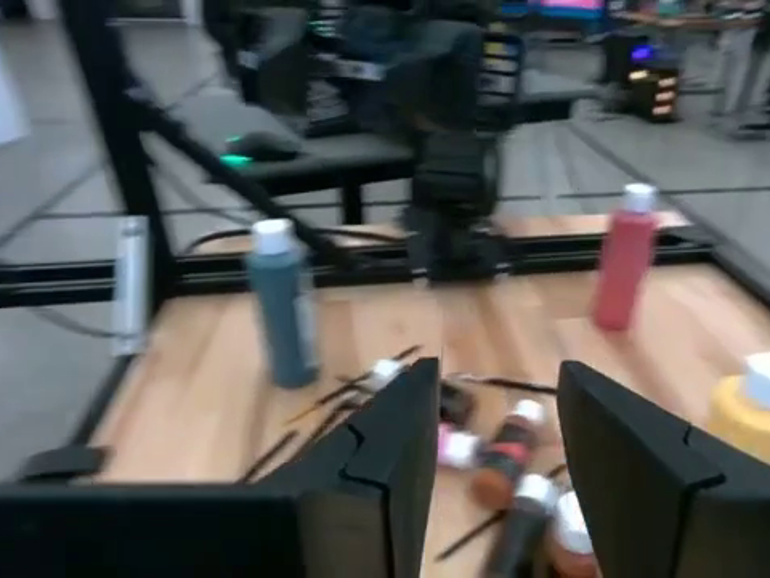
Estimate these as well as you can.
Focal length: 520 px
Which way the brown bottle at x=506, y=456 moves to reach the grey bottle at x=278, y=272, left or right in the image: left.
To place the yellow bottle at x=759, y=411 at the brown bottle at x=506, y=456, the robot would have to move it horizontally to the left in the image.
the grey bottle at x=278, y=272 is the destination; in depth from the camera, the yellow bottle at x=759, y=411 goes farther
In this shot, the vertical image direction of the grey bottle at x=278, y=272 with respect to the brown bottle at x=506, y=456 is up.
